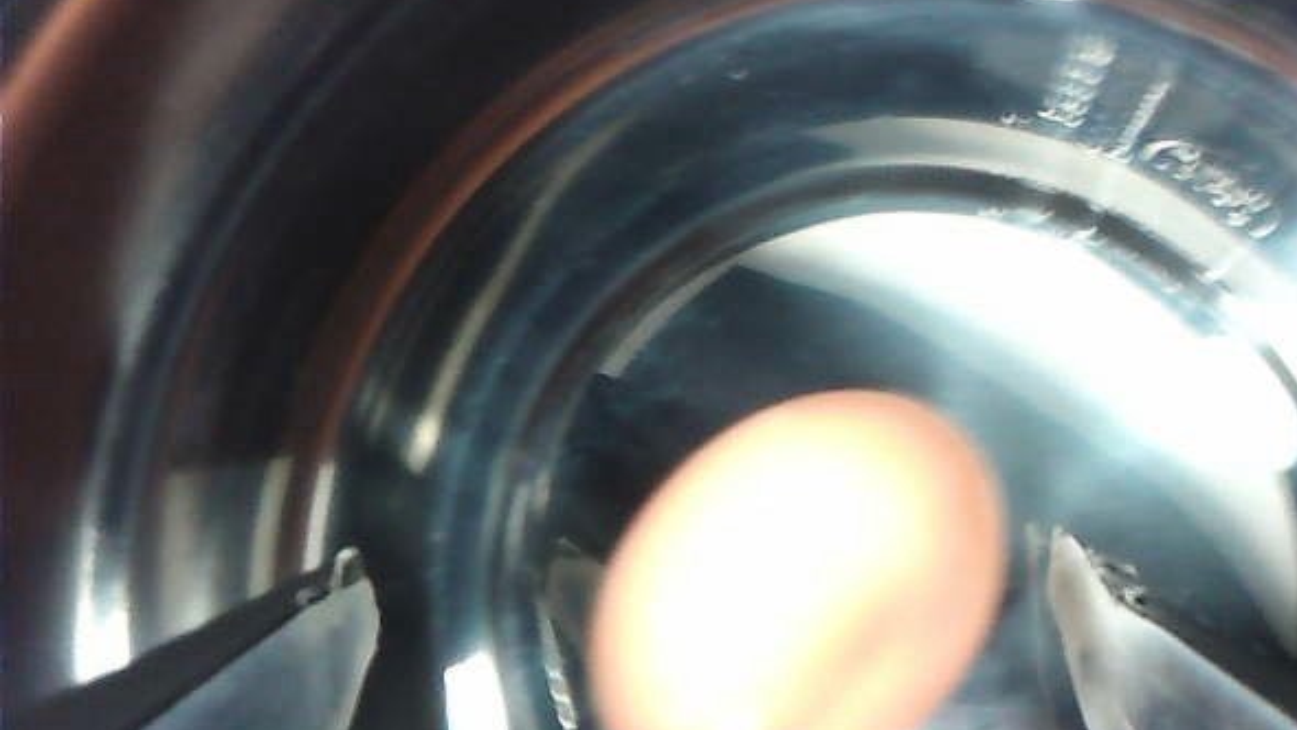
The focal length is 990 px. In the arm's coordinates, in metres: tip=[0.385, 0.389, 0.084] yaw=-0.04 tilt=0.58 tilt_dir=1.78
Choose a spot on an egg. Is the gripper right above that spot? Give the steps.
Egg: pixel (796, 592)
Where the gripper would land: (719, 579)
Error right in the picture ≈ 0.013 m
Error up in the picture ≈ -0.001 m
Picture right, in the arm's axes = (cos(yaw), sin(yaw)) = (cos(-0.04), sin(-0.04)) = (0.999, -0.040)
Picture up, in the arm's axes = (-sin(yaw), cos(yaw)) = (0.040, 0.999)
Move = error right * picture right + error up * picture up = 0.013 * (0.999, -0.040) + (-0.001) * (0.040, 0.999) = (0.013, -0.002) m
Target = tip + move = (0.385, 0.389) + (0.013, -0.002) = (0.398, 0.387) m
Distance to move = sqrt(0.013^2 + (-0.002)^2) = 0.013 m
Lined up (within 0.02 m)? 0.013 < 0.02, so yes
